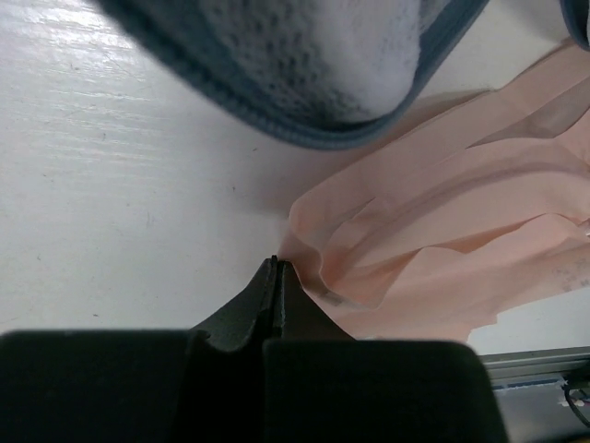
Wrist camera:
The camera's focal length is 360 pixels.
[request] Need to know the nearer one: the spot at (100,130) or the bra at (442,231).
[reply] The spot at (100,130).
